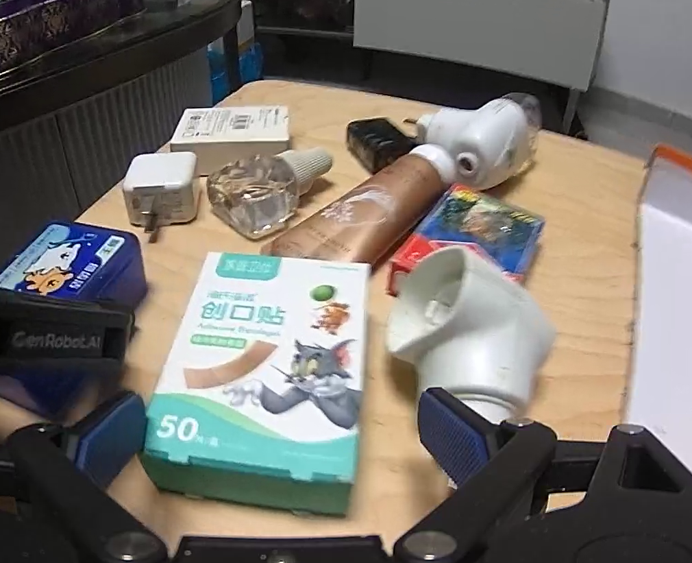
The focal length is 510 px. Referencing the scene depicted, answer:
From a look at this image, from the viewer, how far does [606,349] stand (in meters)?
0.23

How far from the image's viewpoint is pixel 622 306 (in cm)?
25.4

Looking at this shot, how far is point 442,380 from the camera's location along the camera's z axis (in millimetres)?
164

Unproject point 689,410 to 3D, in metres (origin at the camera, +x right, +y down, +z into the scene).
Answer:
(0.169, 0.062, 0.201)

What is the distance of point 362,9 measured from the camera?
3.725 ft

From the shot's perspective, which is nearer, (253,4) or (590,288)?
(590,288)

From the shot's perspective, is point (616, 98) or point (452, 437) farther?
point (616, 98)

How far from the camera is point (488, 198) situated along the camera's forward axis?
0.29m

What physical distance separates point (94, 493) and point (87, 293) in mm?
143

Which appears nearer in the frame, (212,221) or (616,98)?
(212,221)

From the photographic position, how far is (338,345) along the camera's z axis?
0.17 meters

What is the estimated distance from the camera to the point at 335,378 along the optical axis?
16.4cm

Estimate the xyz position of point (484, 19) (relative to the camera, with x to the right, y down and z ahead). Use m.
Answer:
(0.351, -0.624, 1.084)

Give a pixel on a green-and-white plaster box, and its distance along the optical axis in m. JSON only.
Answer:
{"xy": [271, 378], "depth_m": 0.163}

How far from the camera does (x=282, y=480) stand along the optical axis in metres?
0.14

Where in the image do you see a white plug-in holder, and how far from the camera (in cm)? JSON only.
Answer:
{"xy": [473, 337], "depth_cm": 16.3}

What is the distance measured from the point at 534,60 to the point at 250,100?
0.96m

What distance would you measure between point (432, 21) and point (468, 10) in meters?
0.09

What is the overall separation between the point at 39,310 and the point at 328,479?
0.10m
